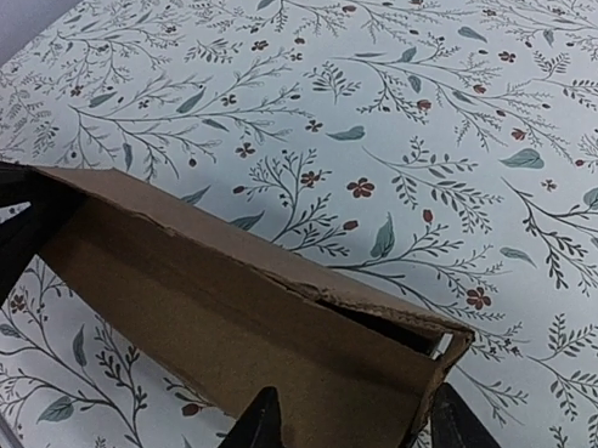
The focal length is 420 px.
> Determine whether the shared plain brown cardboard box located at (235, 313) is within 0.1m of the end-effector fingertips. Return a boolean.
True
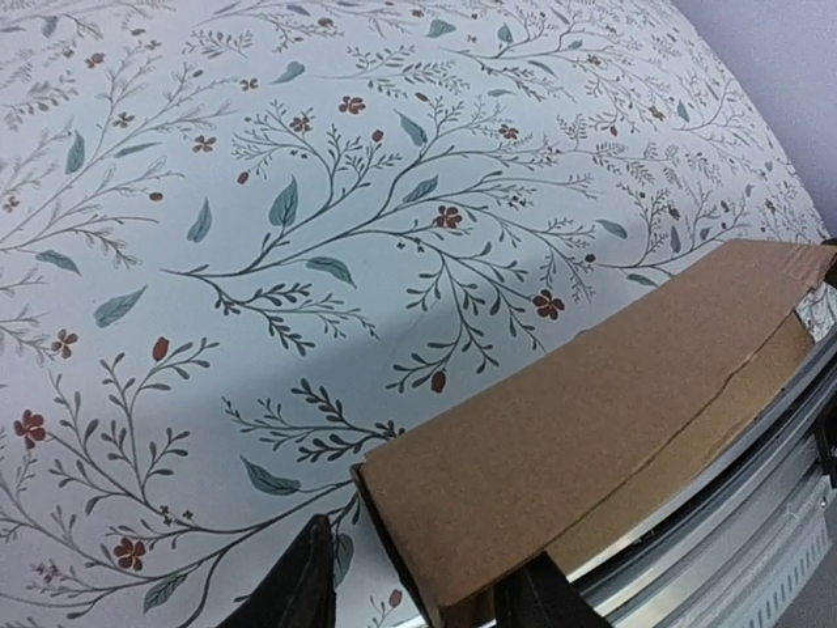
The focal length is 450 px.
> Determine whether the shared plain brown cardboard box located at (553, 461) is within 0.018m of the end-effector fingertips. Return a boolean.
False
